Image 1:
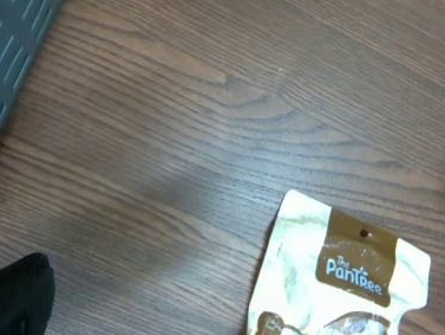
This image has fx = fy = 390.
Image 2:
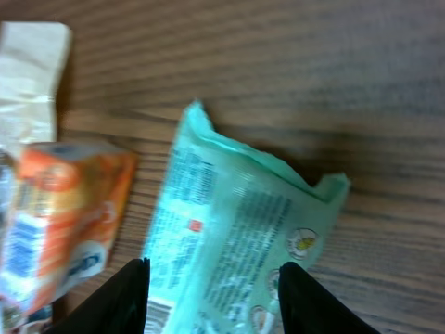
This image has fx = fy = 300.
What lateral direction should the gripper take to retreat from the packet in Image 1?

left

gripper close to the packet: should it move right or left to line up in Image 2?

left

